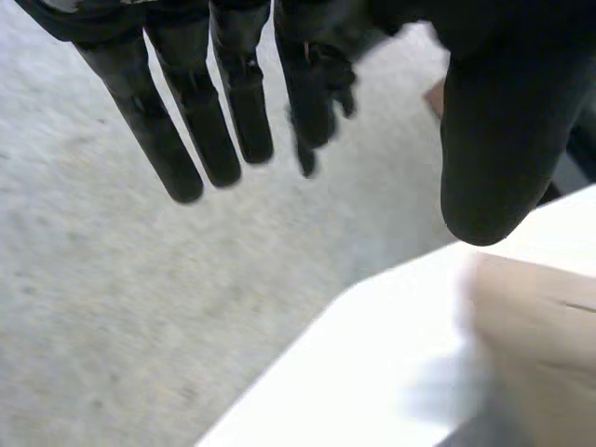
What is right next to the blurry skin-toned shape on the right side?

A bright white, smooth-looking thing is right next to the blurry skin-toned shape.

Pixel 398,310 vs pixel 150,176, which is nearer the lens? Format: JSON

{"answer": "pixel 398,310"}

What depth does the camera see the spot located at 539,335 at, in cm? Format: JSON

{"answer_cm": 28.9}

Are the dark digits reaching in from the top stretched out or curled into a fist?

They are stretched out, with gaps between them.

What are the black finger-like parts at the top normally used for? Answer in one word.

Gripping

